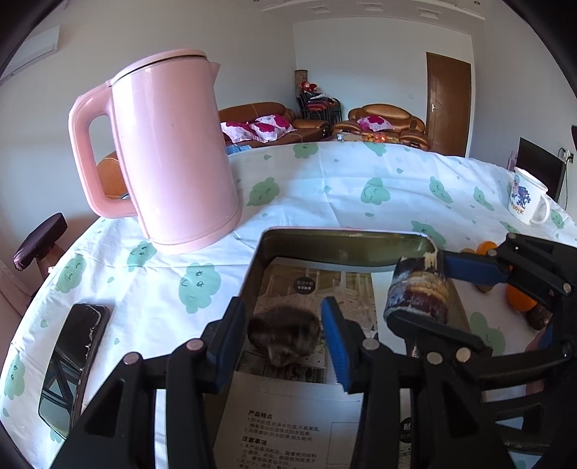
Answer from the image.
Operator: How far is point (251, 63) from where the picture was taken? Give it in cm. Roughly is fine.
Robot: 251 cm.
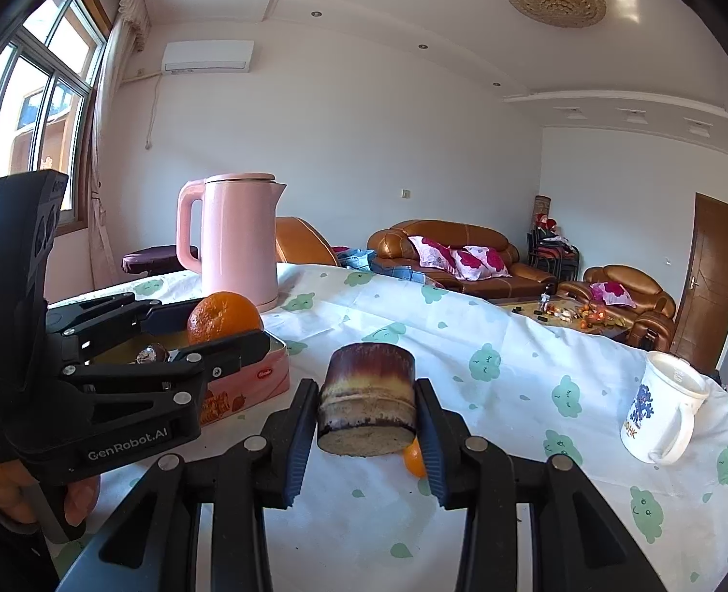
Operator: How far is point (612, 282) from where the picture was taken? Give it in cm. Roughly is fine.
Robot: 254 cm.
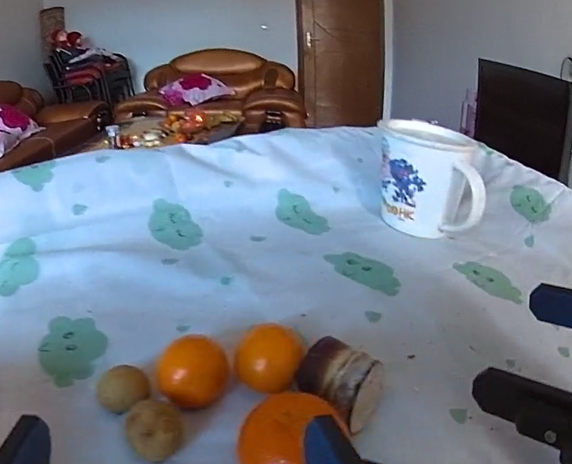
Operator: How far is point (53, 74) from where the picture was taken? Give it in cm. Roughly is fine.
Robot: 347 cm.
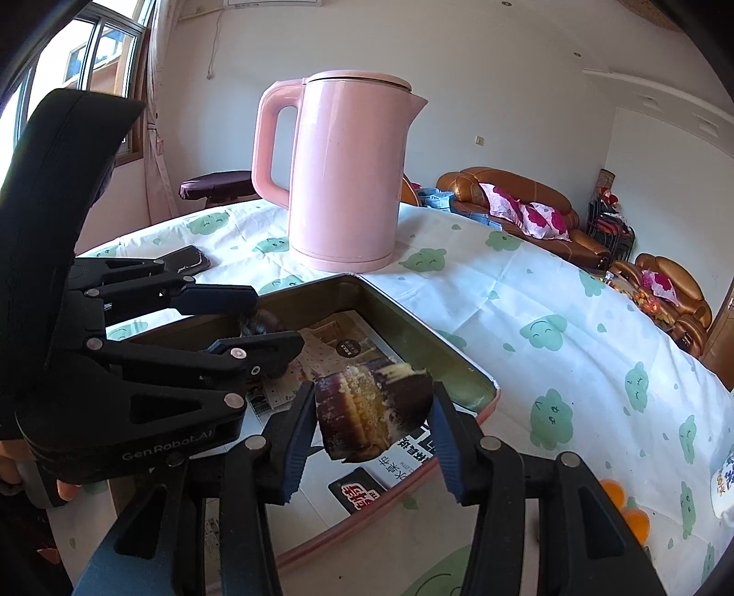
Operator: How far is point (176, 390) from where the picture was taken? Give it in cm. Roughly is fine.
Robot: 7 cm.
